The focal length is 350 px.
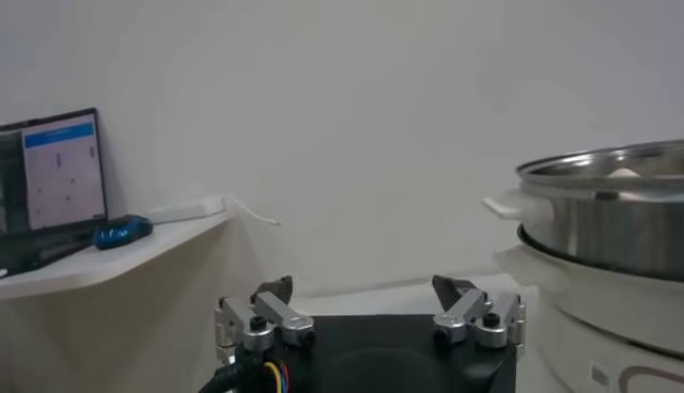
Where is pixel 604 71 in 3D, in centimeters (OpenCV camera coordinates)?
(44.4, -22.0, 59.5)

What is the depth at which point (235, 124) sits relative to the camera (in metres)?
0.67

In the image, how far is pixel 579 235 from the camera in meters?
0.28

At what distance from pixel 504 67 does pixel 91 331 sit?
39.61 inches

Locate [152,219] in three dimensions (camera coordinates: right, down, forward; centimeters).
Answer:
(-35.8, 3.6, 64.7)

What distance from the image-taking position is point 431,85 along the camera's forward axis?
62.7cm

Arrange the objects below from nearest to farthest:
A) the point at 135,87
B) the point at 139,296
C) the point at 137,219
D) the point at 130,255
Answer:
the point at 130,255
the point at 137,219
the point at 135,87
the point at 139,296

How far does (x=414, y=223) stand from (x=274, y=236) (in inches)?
10.85

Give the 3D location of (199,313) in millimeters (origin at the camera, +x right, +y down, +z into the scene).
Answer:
(-310, 241, 741)

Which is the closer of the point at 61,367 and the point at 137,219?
the point at 137,219

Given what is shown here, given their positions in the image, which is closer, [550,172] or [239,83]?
[550,172]

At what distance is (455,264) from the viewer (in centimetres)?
67.2

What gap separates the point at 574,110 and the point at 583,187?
0.42 meters

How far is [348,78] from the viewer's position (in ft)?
2.10

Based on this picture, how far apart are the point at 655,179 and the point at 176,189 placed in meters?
0.72

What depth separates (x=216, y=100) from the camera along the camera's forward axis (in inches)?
26.35

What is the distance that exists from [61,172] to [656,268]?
91.8 centimetres

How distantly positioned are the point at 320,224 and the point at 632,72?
60.7cm

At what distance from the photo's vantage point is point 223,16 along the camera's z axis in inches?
25.40

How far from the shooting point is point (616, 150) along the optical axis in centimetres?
43.8

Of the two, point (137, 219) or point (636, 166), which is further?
point (137, 219)

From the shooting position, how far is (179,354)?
0.76 metres

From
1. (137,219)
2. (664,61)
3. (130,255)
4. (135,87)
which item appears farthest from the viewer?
(135,87)
